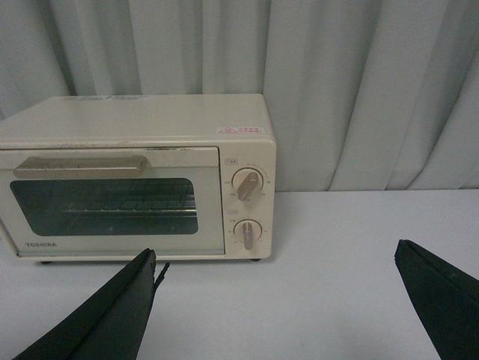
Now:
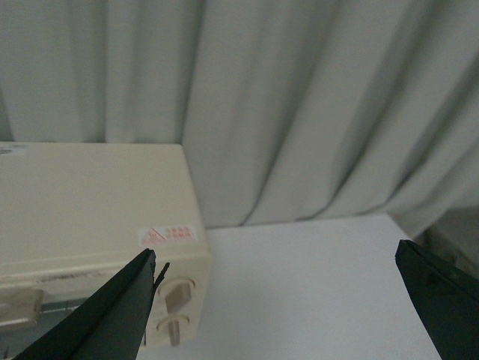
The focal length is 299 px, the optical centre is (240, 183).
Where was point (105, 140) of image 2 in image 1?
[202, 92]
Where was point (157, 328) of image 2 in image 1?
[234, 232]
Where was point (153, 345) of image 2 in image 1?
[233, 254]
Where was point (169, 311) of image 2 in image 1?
[240, 198]
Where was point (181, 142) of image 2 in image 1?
[262, 92]
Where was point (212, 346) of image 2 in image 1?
[287, 273]
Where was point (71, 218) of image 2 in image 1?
[171, 123]
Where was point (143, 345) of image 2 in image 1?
[223, 252]
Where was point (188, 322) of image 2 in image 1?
[261, 230]
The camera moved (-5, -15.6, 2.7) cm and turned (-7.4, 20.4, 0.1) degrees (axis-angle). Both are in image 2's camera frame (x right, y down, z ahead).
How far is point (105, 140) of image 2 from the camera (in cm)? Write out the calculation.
Same point in image 1: (202, 92)
Lens distortion: small
Without the rotation = (202, 92) rotated by (7.4, -20.4, -0.1) degrees = (77, 33)
Parallax in y = 33 − 140 = -107 px
Pixels from centre = 33 − 183 = -150 px
Depth = (focal length × move down − pixels from centre × move ahead) / parallax = (299 × (-15.6) − (-150) × 2.7) / (-107) = (-4664.4 − (-405)) / (-107) = -4259.4 / (-107) = 39.8 cm
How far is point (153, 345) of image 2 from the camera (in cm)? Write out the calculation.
Same point in image 1: (233, 254)
Lens distortion: small
Without the rotation = (233, 254) rotated by (7.4, -20.4, -0.1) degrees = (122, 218)
Parallax in y = 218 − 345 = -127 px
Pixels from centre = 218 − 183 = 35 px
Depth = (focal length × move down − pixels from centre × move ahead) / parallax = (299 × (-15.6) − 35 × 2.7) / (-127) = (-4664.4 − 94.5) / (-127) = -4758.9 / (-127) = 37.5 cm
